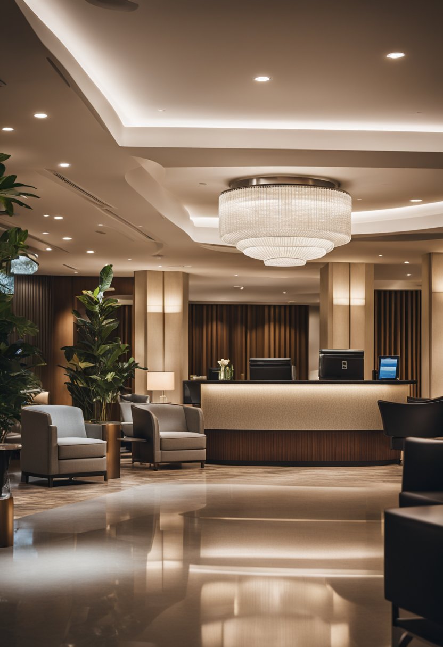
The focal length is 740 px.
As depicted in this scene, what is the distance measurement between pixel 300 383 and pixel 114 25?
619 cm

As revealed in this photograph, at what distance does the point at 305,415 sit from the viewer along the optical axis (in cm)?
1018

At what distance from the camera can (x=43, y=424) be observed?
26.8 feet

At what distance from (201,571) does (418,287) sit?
620 inches

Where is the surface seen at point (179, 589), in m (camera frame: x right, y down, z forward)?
(-0.23, 1.47, 4.08)

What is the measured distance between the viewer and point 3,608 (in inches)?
147

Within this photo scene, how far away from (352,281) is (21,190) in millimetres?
7218

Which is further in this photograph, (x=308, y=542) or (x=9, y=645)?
(x=308, y=542)

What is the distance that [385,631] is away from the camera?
344 centimetres

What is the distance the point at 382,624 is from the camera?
3.54 metres

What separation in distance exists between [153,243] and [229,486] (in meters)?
4.66

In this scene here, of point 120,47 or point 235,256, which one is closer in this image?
point 120,47

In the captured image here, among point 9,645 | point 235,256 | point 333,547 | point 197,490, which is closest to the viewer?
point 9,645

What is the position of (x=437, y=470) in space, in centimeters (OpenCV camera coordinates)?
(125, 85, 430)

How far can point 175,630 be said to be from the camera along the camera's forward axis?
3.40m

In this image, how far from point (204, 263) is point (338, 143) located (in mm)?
7110

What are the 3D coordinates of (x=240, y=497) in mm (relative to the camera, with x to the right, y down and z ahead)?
(195, 1747, 7449)

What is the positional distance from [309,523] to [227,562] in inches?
61.1

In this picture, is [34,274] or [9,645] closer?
[9,645]

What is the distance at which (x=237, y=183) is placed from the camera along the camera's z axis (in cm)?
904

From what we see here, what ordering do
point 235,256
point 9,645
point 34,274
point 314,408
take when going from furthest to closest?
point 34,274
point 235,256
point 314,408
point 9,645

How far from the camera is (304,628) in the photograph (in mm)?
3473

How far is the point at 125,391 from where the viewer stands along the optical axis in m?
16.1
